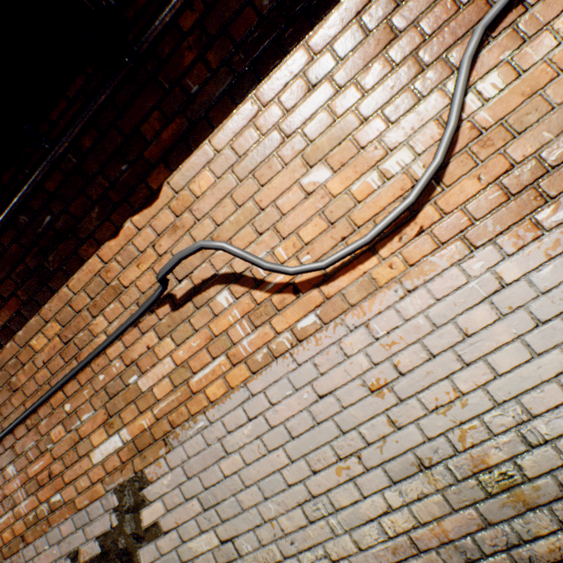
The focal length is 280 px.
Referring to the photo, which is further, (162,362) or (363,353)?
(162,362)

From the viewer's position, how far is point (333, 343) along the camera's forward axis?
135 cm

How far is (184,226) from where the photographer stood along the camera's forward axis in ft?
5.08

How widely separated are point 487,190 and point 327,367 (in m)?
1.03

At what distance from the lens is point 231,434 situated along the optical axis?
152 cm

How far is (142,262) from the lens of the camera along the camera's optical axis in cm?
163

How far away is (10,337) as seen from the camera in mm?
1902

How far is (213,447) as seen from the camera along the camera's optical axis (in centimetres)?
156

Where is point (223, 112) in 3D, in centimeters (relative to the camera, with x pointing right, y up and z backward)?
(-28, 84, -139)

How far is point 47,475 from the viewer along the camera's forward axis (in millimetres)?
1970

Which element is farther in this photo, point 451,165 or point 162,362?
point 162,362

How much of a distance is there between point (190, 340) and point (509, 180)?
5.52ft

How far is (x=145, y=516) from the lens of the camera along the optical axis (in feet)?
5.43

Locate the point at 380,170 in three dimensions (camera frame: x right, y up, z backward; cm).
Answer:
(45, 51, -128)

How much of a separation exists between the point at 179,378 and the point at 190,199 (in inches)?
40.0

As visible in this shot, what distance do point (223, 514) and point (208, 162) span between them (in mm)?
1885

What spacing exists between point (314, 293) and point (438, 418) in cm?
75

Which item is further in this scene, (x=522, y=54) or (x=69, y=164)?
(x=69, y=164)

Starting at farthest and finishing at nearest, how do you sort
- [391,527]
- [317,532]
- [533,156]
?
[317,532]
[391,527]
[533,156]

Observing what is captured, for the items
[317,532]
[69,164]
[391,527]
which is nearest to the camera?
[391,527]

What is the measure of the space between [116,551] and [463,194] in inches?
110

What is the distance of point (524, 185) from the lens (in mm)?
1119

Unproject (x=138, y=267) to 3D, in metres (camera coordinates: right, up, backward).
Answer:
(-0.83, 0.08, -1.64)
